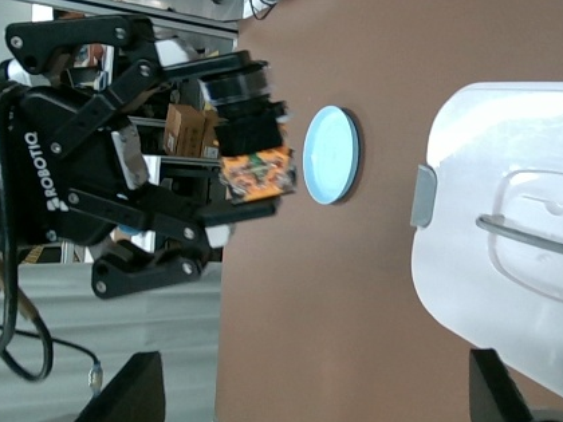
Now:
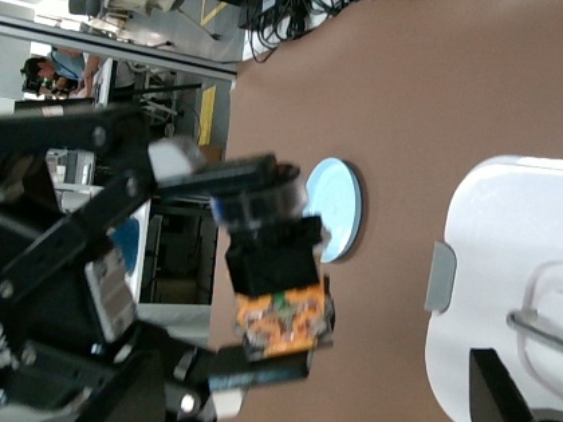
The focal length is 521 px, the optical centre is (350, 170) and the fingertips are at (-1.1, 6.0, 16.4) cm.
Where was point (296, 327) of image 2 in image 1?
[267, 179]
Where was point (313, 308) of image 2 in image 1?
[279, 166]
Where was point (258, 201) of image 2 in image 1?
[236, 81]
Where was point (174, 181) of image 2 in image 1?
[176, 66]
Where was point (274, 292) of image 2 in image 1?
[249, 153]
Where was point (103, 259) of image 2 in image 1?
[124, 130]
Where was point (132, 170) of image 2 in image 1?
[144, 59]
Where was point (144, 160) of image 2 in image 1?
[153, 52]
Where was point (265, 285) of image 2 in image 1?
[243, 147]
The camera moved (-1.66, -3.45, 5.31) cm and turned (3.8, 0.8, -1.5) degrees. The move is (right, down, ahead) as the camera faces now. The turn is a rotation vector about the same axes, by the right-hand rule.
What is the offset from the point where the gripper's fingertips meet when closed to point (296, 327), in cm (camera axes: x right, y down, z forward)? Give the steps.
In image 1: (267, 179)
Lens distortion: small
Without the rotation = (267, 179) rotated by (-3.8, -0.8, 1.5) degrees = (259, 211)
Parallax in y = 211 - 327 = -116 px
Pixels from centre = 211 - 170 = 41 px
Depth = (focal length * move down - pixels from centre * move ahead) / parallax = (521 * (-3.45) - 41 * 5.31) / (-116) = (-1797.45 - 217.71) / (-116) = -2015.16 / (-116) = 17.4 cm
Right of the camera = (x - centre x) * depth / focal length = (296 - 350) * 17.4 / 521 = -1.8 cm
Down from the camera = (y - centre y) * depth / focal length = (327 - 170) * 17.4 / 521 = 5.2 cm
From the fingertips = (right, down, depth) - fingertips = (-1.8, 5.2, 17.4) - (-1.1, 6.0, 16.4) = (-0.7, -0.8, 1.0) cm
Between the fingers? maybe
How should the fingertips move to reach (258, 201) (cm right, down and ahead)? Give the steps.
In image 1: (236, 81)
Lens distortion: small
Without the rotation = (236, 81) rotated by (-3.8, -0.8, 1.5) degrees = (231, 113)
Parallax in y = 113 - 201 = -88 px
Pixels from centre = 113 - 170 = -57 px
Depth = (focal length * move down - pixels from centre * move ahead) / parallax = (521 * (-3.45) - (-57) * 5.31) / (-88) = (-1797.45 - (-302.67)) / (-88) = -1494.78 / (-88) = 17.0 cm
Right of the camera = (x - centre x) * depth / focal length = (258 - 350) * 17.0 / 521 = -3.0 cm
Down from the camera = (y - centre y) * depth / focal length = (201 - 170) * 17.0 / 521 = 1.0 cm
From the fingertips = (right, down, depth) - fingertips = (-3.0, 1.0, 17.0) - (-1.1, 6.0, 16.4) = (-1.9, -5.0, 0.6) cm
Between the fingers? no
